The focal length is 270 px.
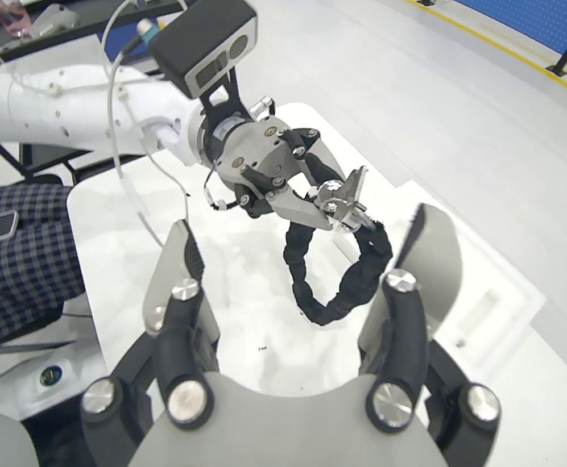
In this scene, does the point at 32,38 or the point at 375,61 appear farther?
the point at 375,61

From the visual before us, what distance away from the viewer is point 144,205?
54.5 centimetres

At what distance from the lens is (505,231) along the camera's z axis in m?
1.236

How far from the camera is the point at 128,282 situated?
0.469m

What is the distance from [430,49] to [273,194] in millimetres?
2879

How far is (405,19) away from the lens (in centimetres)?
249.6

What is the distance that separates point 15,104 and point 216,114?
9.63 inches

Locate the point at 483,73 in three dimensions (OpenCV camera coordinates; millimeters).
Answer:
(1666, -1338, 1989)

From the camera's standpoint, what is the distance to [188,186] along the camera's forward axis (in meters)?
0.568

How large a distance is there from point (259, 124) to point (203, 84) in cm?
6.9

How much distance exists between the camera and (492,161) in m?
1.481

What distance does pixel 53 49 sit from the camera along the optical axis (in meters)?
2.121

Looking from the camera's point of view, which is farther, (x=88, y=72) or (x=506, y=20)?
(x=506, y=20)

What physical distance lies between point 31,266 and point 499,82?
9.656 feet

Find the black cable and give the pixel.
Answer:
(343, 295)

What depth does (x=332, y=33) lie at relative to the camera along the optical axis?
2.290 metres

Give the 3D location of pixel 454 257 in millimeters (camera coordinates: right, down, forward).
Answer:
(56, 8, 85)

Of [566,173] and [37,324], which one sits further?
[566,173]
